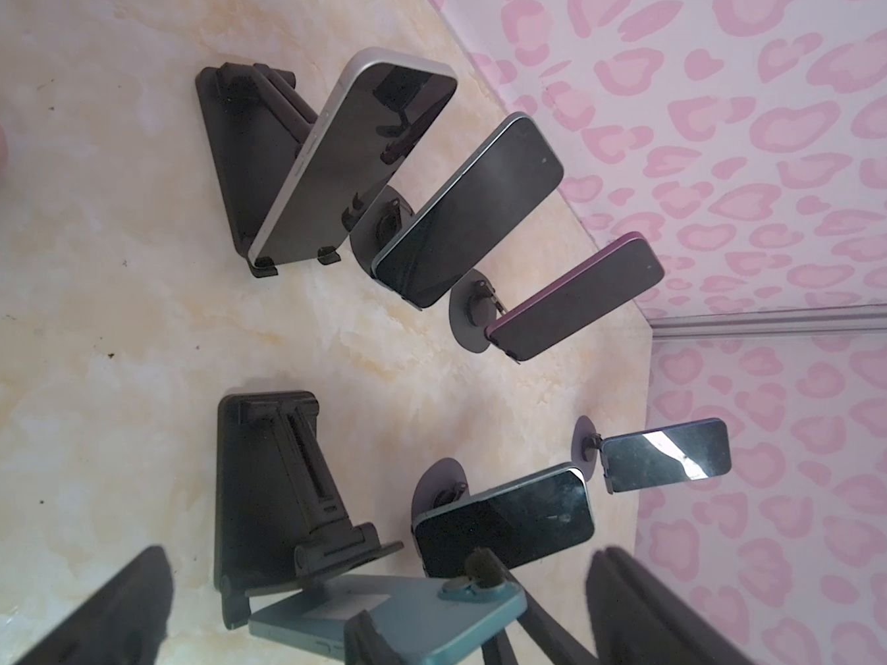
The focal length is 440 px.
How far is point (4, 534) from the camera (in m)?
0.21
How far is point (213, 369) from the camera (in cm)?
27.9
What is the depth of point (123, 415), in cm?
24.5
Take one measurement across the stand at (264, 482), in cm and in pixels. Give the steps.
True size ≈ 11.6 cm
Edge pixels: (223, 397), (314, 586)
Size in the image = √((314 - 223)² + (586 - 397)²) = 210 px
